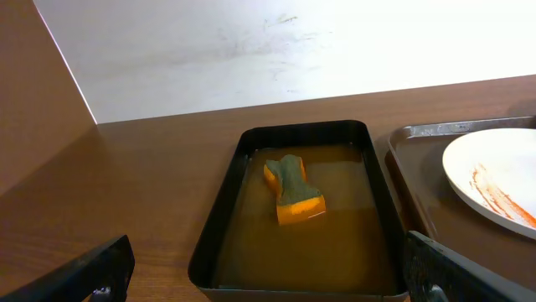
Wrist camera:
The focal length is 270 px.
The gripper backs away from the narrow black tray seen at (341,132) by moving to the left.
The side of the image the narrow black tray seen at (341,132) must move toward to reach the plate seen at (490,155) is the right.
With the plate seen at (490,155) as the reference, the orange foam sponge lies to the left in the picture.
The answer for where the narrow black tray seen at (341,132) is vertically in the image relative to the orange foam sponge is up.
